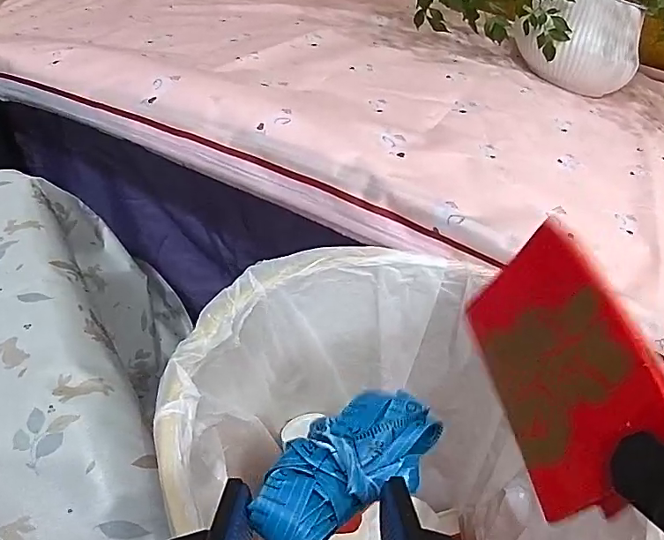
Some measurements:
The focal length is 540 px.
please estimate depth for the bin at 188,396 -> 0.223 metres.
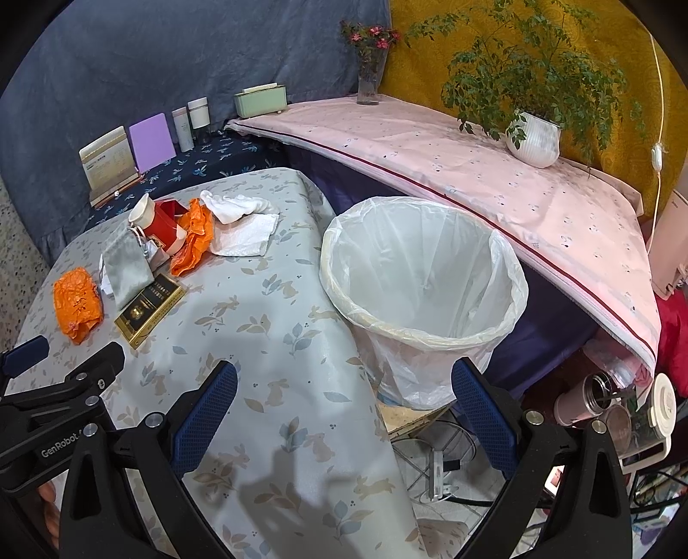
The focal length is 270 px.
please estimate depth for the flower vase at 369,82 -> 0.879 metres.
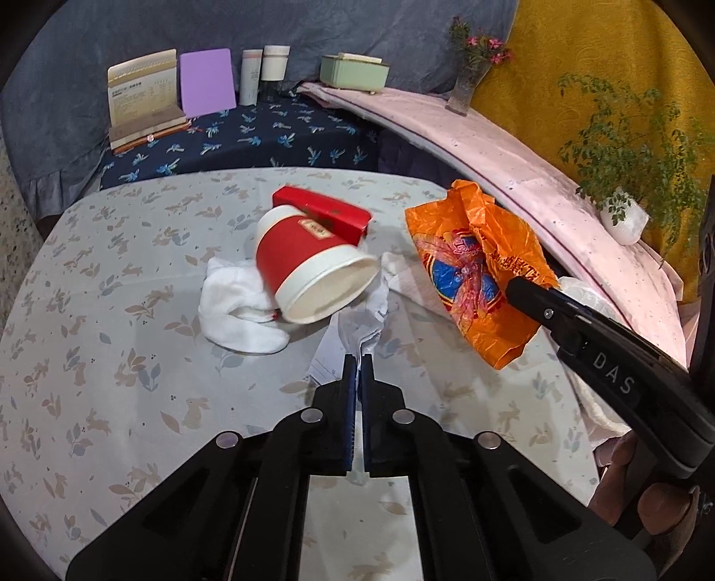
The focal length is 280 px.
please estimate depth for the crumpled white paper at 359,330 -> 0.156 metres.
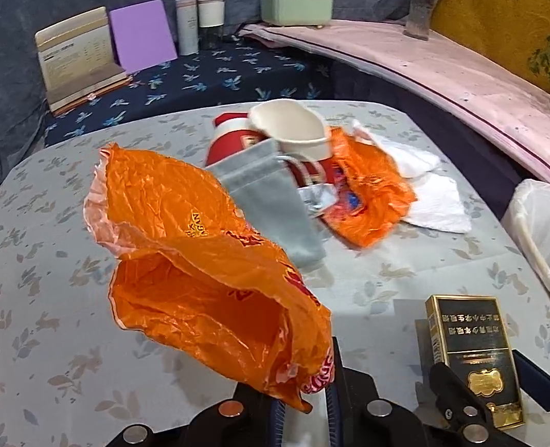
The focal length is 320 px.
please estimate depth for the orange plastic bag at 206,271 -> 0.080 metres.
